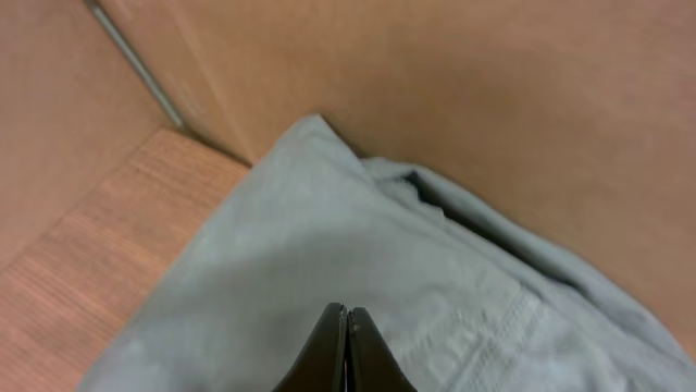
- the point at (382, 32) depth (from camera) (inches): 5.5
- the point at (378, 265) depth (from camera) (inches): 7.2
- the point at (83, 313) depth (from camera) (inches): 10.3
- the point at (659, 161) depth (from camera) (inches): 4.9
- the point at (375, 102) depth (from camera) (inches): 6.9
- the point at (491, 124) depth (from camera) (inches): 5.9
